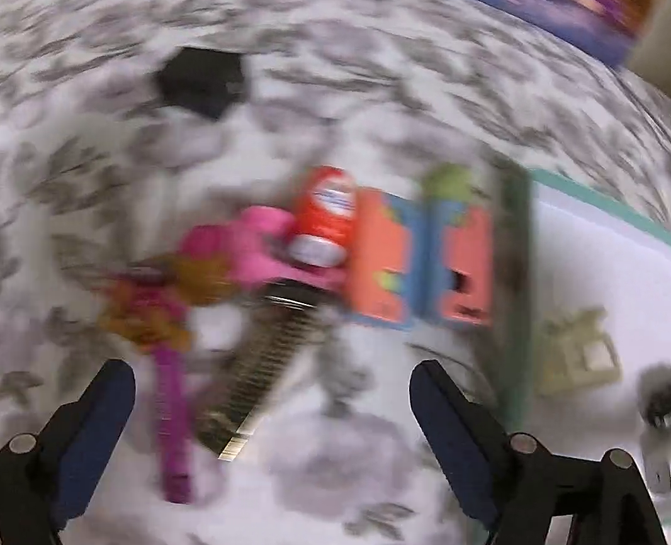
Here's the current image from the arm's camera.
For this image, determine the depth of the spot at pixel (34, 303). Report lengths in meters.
0.17
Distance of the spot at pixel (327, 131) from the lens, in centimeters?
24
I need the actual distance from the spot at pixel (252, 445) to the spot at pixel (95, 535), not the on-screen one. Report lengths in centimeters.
10
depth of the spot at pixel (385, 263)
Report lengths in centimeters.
19
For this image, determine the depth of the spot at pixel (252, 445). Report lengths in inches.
7
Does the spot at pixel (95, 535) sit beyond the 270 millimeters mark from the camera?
no
